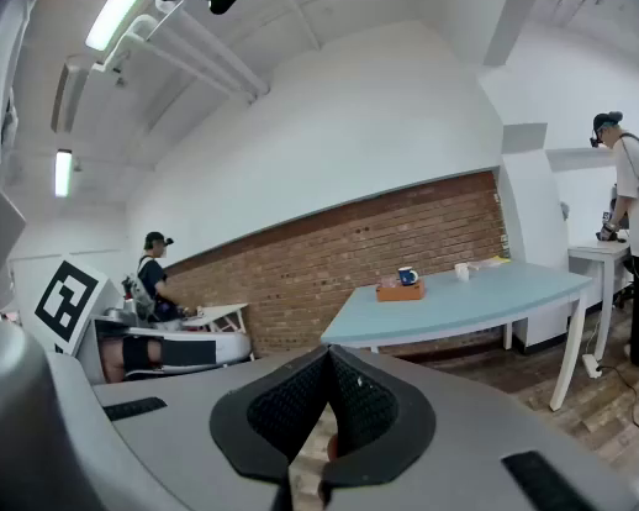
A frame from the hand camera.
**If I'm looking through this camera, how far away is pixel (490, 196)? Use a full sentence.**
Pixel (490, 196) sits 1.02 meters from the camera.

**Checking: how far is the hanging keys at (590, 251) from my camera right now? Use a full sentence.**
This photo doesn't show any hanging keys.

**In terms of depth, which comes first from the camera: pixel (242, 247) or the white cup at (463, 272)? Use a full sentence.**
Of pixel (242, 247) and the white cup at (463, 272), the shallower in depth is the white cup at (463, 272).

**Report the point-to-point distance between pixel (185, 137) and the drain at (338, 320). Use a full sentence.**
No drain in view, so I can't say.

